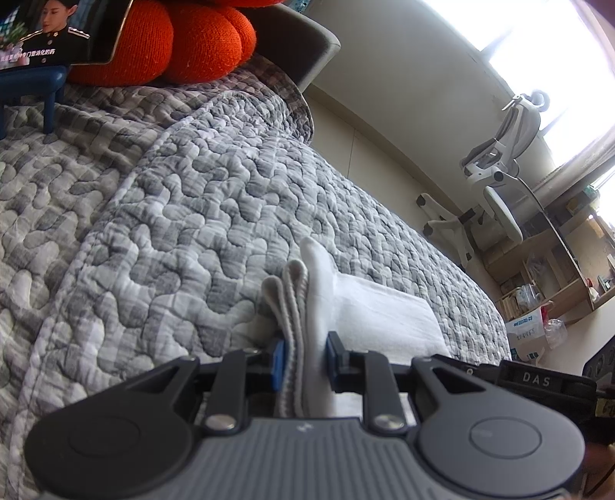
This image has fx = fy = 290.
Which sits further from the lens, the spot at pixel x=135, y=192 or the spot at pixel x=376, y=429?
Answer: the spot at pixel x=135, y=192
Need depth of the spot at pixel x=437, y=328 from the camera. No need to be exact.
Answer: ~23 cm
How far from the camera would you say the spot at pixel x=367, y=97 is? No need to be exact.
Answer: ~168 cm
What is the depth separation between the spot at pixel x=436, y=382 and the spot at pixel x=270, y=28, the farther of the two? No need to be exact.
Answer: ~29 cm
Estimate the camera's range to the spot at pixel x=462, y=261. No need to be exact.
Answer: ~155 cm
